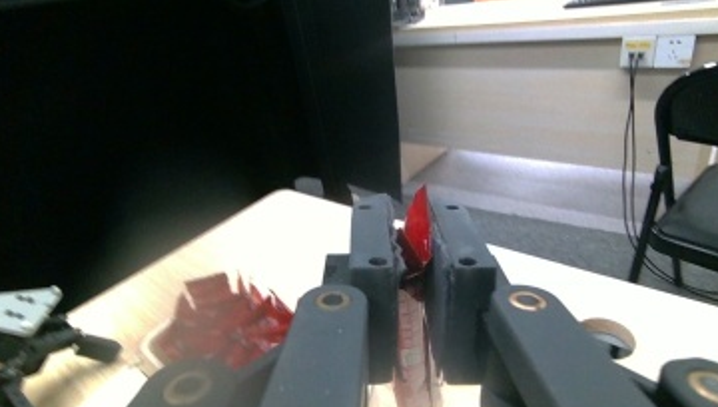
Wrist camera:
[request] Measure how much further back point (x=152, y=76) is relative to point (x=681, y=350).
A: 138.2 cm B: 94.2 cm
[reply] B
[request] How far back from the lens is point (x=84, y=164)?
A: 409.5 cm B: 218.9 cm C: 117.1 cm D: 765.8 cm
[reply] C
[request] Compute the depth of point (x=212, y=144) in camera coordinates.
A: 149.8 cm B: 320.2 cm
[reply] A
[request] Relative to point (x=46, y=232), how far back does point (x=659, y=258) sit?
A: 12.0 cm B: 22.3 cm C: 3.5 cm D: 6.5 cm
[reply] B
[request] Please determine how far apart point (x=659, y=258) and point (x=84, y=164) are.
A: 39.2 cm B: 171.6 cm C: 82.0 cm
[reply] B
[request] In this photo, does point (x=617, y=302) lie less than 20 cm from the point the shot was taken from?
A: No B: Yes
[reply] A
